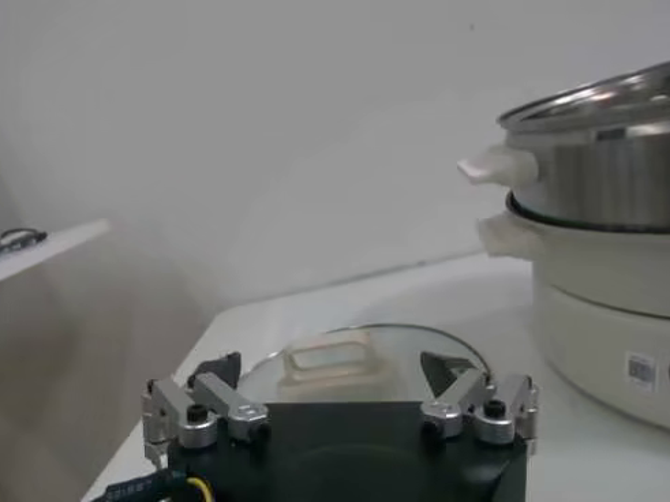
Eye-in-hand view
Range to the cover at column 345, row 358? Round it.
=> 43 centimeters
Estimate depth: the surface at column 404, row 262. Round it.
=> 73 centimeters
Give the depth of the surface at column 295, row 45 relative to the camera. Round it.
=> 65 centimeters
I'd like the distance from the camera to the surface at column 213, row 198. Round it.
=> 73 centimeters
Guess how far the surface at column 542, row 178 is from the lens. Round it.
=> 32 centimeters
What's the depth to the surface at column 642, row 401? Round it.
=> 31 centimeters
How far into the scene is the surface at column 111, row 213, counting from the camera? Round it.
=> 76 centimeters
